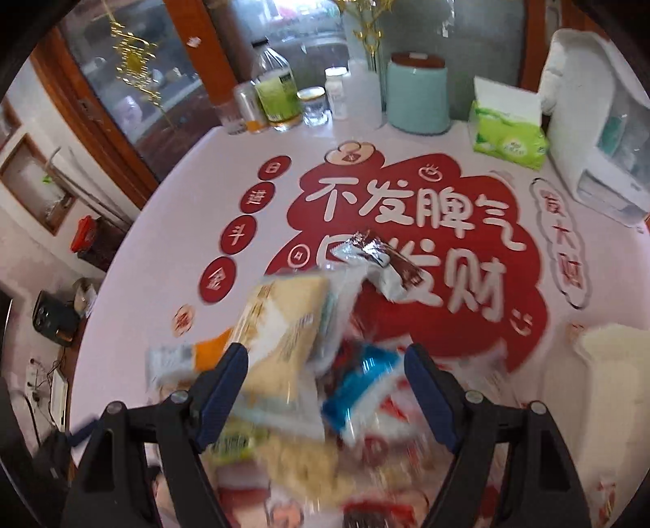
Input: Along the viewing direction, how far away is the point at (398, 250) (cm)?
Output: 25.4 cm.
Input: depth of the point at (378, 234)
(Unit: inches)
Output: It's about 10.6 in away.
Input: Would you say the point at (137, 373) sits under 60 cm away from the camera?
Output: Yes
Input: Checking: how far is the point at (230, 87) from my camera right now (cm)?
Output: It's roughly 40.4 cm from the lens.
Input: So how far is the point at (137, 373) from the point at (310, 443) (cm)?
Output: Approximately 25.6 cm.
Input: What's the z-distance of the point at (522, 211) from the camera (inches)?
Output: Maybe 9.6 in.
